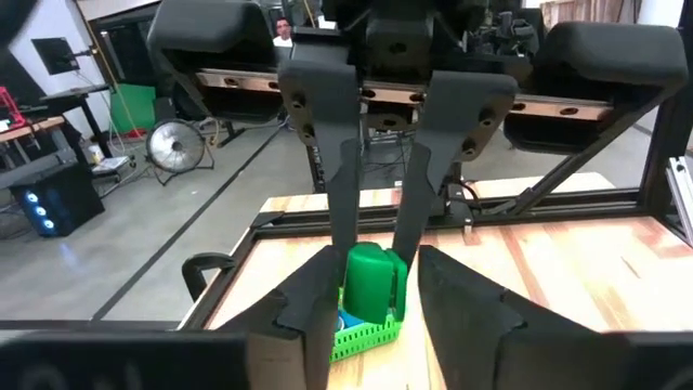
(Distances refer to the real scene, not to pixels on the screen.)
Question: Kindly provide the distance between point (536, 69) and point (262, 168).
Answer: about 12.0 ft

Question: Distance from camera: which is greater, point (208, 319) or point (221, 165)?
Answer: point (221, 165)

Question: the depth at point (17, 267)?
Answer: about 8.4 ft

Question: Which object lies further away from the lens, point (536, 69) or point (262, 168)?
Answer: point (262, 168)

